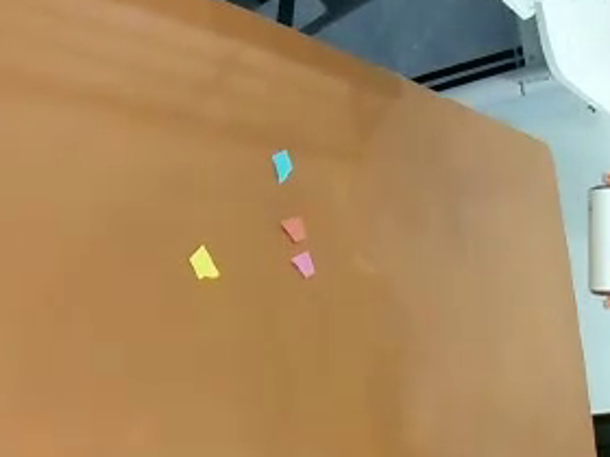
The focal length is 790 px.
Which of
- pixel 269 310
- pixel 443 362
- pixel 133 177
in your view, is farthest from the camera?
pixel 443 362

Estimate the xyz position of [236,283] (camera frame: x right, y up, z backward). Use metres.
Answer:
(-0.051, -0.041, -0.584)

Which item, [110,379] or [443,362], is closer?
[110,379]

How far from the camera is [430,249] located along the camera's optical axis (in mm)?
839

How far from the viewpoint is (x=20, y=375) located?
1.388 feet

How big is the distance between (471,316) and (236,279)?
39.6 centimetres

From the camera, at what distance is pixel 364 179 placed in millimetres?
762

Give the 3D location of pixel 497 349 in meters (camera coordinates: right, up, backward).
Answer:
(0.234, -0.146, -0.934)

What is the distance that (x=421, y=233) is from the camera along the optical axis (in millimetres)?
833

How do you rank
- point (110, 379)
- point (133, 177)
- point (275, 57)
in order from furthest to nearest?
point (275, 57) > point (133, 177) > point (110, 379)

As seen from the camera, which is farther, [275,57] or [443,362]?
[443,362]

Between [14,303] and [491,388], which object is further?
[491,388]

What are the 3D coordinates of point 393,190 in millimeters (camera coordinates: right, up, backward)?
(89, 39, -799)

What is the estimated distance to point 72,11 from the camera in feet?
1.665

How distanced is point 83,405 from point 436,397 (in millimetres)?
433

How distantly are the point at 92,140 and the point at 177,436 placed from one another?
202mm

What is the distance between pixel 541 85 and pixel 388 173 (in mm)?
1339

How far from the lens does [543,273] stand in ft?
3.663

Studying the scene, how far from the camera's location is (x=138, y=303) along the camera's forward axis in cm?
50.4

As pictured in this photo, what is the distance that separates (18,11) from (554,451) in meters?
0.886

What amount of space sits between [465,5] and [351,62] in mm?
2316

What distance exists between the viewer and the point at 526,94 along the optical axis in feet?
6.489

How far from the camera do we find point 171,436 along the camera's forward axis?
50.2cm
